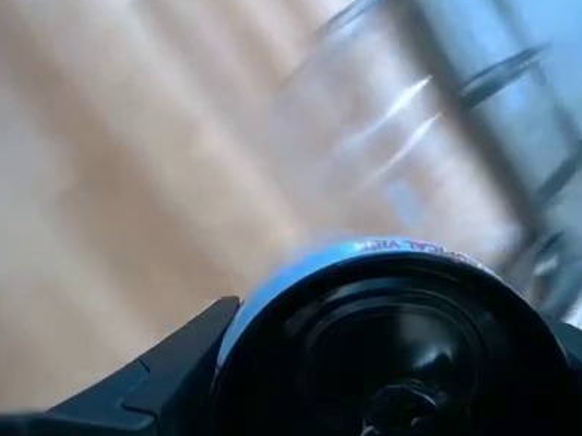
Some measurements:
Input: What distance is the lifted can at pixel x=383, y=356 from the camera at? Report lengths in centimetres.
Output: Roughly 7cm from the viewpoint.
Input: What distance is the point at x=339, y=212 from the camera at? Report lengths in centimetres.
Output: Roughly 36cm from the viewpoint.
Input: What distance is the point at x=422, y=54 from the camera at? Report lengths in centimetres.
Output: Roughly 41cm from the viewpoint.
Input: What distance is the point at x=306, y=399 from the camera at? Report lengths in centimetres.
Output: Roughly 7cm from the viewpoint.
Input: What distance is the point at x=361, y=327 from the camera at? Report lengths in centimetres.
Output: Roughly 7cm from the viewpoint.
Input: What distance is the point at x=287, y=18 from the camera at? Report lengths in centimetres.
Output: Roughly 36cm from the viewpoint.
